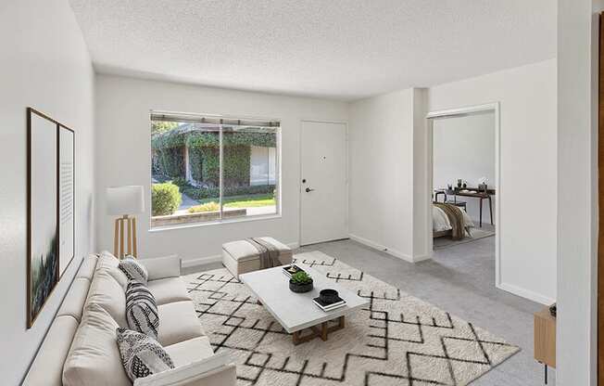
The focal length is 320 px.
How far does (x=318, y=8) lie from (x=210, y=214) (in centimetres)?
328

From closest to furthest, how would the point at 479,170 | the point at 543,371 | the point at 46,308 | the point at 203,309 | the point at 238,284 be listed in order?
the point at 46,308 < the point at 543,371 < the point at 203,309 < the point at 238,284 < the point at 479,170

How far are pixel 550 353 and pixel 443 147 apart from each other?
21.8ft

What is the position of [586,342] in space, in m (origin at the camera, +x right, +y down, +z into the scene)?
(1.38, 0.73, 1.54)

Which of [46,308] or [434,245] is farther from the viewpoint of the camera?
[434,245]

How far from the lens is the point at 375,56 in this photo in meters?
3.12

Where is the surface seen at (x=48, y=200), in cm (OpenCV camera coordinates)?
(-122, 4, 152)

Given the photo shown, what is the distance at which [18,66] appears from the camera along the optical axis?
113 centimetres

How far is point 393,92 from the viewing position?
4707mm

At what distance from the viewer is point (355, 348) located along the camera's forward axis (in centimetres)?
238

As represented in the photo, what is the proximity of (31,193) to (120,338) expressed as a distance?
0.72 meters

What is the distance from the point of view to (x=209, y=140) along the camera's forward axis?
4.58 metres

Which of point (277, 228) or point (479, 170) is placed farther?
point (479, 170)

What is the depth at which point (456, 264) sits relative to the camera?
4.34 m

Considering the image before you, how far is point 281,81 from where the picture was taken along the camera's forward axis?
13.3 feet

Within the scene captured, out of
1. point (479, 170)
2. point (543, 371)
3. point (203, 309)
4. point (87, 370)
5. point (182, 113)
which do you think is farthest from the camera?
point (479, 170)

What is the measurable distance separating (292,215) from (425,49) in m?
3.14

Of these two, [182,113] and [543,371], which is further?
[182,113]

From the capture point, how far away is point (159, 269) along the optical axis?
283cm

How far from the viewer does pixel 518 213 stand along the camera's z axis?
3.44 metres

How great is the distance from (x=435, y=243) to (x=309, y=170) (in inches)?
98.8

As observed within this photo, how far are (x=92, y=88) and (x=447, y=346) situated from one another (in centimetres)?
415

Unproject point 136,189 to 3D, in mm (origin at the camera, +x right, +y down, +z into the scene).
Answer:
(-1712, -34, 3277)
